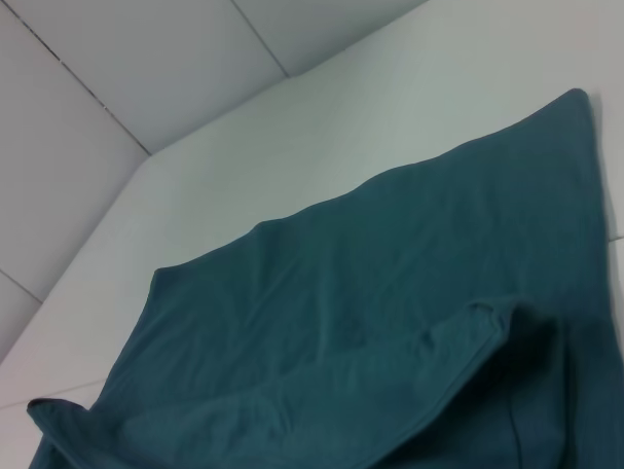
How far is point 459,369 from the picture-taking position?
37.2 cm

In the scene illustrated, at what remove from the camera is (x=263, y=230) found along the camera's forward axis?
705 millimetres

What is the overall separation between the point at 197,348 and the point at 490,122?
350 mm

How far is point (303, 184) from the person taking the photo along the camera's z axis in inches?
28.69

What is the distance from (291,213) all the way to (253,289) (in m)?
0.110

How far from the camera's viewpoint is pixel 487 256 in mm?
443

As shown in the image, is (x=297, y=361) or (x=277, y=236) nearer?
(x=297, y=361)

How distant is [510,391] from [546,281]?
8.5 centimetres

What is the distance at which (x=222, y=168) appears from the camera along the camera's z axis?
37.45 inches

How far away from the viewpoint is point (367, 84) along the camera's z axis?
82.1 centimetres

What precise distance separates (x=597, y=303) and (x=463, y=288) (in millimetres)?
97

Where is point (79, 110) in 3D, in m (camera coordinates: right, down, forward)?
(-0.443, -0.236, 1.202)

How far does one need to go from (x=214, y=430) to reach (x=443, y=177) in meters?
0.288

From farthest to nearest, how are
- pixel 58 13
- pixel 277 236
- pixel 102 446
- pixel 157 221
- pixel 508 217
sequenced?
pixel 58 13
pixel 157 221
pixel 277 236
pixel 102 446
pixel 508 217

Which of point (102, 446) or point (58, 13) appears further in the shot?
point (58, 13)

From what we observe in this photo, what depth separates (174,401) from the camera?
57.1 cm

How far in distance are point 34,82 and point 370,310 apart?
91.9 cm

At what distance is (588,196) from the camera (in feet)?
1.394

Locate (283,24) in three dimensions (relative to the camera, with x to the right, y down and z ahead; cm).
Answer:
(-4.6, -33.4, 99.3)

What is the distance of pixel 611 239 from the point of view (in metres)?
0.389

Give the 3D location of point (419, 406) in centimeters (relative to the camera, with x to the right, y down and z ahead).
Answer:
(6.5, 10.4, 37.9)

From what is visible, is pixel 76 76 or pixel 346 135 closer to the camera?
pixel 346 135

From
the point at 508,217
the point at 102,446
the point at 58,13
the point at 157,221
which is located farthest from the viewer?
the point at 58,13
